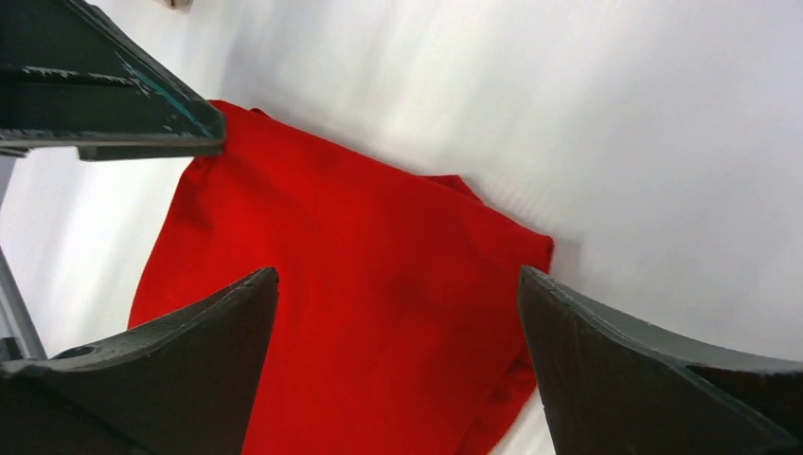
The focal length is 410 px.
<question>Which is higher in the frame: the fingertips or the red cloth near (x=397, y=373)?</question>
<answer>The fingertips.</answer>
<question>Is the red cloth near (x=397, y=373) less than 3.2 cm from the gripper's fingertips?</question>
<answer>No.</answer>
